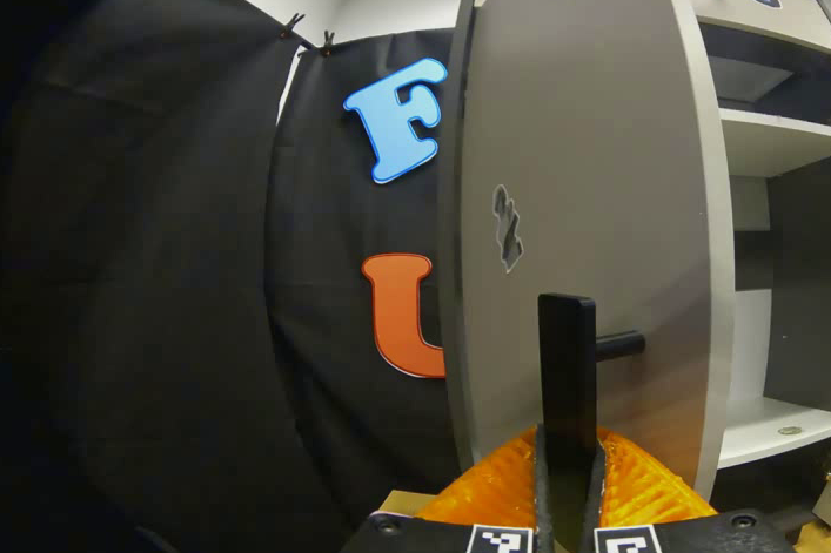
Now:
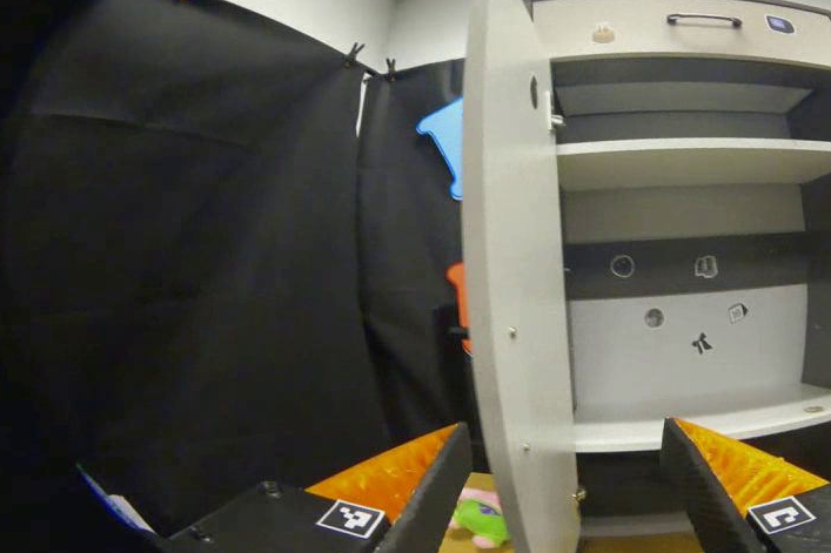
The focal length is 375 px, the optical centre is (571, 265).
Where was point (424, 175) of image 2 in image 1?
[345, 155]
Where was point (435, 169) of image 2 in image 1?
[358, 149]
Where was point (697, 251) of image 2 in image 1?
hidden
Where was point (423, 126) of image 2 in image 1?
[351, 102]
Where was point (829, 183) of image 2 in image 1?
[802, 177]
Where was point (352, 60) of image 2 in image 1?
[288, 31]
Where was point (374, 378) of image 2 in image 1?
[283, 386]
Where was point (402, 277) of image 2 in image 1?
[313, 271]
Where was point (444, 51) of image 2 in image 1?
[392, 26]
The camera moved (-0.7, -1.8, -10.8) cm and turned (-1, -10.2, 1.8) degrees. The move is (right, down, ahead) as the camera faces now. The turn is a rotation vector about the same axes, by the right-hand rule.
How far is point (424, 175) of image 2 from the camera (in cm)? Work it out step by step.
Same point in image 1: (345, 155)
Lens distortion: too large to triangulate
Depth by eye ≈ 88.3 cm
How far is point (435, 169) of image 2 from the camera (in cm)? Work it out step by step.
Same point in image 1: (358, 149)
Lens distortion: too large to triangulate
Depth by eye ≈ 88.3 cm
